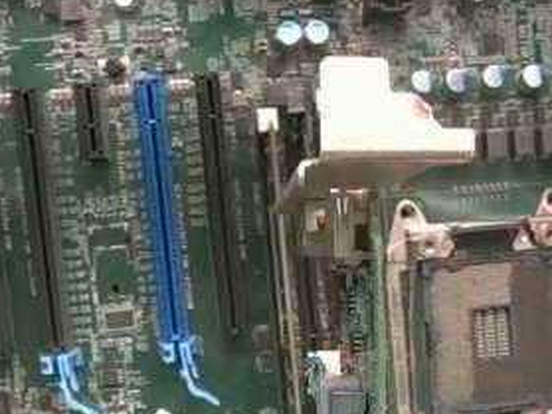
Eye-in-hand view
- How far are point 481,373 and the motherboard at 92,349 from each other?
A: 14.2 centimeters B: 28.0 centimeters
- A
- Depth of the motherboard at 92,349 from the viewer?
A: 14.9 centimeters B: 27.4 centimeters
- B
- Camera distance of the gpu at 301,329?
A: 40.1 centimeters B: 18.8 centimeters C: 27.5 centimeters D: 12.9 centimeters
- C
